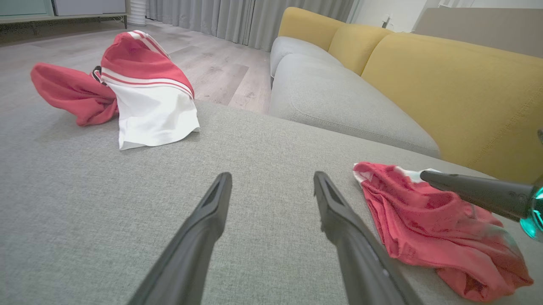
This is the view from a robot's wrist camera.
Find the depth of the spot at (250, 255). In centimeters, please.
17.6 cm or so.
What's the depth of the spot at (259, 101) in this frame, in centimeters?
The spot at (259, 101) sits about 150.6 cm away.
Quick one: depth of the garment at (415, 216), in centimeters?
Estimated at 21.3 cm.
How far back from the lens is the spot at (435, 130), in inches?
It's roughly 30.6 in from the lens.
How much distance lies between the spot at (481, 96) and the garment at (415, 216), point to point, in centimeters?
Around 72.9 cm.
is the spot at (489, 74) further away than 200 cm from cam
no
